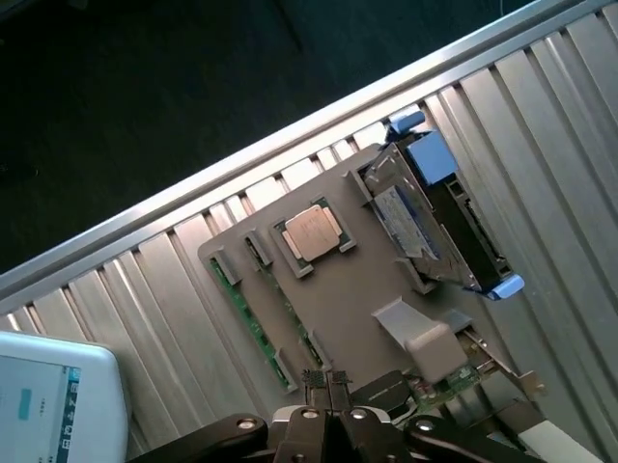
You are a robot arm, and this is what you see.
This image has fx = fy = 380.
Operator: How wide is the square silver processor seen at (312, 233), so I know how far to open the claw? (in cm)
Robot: 4.9 centimeters
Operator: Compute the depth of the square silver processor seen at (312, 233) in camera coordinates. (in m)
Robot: 0.353 meters
